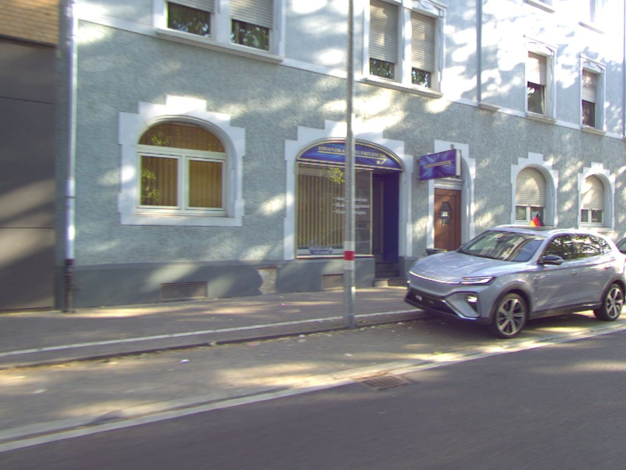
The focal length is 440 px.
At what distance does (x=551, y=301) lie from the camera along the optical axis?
22.5 ft

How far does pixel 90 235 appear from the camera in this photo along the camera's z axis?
803 cm

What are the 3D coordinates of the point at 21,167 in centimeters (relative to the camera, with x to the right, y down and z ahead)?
(-469, -105, 741)

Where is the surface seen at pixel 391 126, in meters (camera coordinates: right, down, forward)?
(2.01, -2.64, 10.95)

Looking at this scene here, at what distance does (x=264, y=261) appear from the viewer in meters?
9.40

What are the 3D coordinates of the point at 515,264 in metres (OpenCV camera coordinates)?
(3.10, 0.43, 6.50)

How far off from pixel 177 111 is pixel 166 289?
3.32 meters

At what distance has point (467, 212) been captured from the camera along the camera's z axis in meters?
12.2

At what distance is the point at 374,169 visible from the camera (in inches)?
457

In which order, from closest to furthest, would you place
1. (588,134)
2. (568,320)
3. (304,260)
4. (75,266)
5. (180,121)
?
1. (568,320)
2. (75,266)
3. (180,121)
4. (304,260)
5. (588,134)

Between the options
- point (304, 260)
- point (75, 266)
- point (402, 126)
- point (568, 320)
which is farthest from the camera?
point (402, 126)

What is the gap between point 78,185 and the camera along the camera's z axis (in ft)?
25.9

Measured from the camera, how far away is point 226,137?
9.09 metres

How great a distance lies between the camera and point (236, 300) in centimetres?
874

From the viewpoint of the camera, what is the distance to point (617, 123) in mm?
15915

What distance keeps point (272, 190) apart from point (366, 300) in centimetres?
307

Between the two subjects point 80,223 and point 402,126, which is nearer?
point 80,223

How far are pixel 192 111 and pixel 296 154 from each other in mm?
2324

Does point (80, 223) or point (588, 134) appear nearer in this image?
point (80, 223)

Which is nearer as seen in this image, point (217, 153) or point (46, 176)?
point (46, 176)

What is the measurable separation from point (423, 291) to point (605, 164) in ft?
43.1

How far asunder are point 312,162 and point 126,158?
3.99 metres

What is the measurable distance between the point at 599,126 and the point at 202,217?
47.9ft
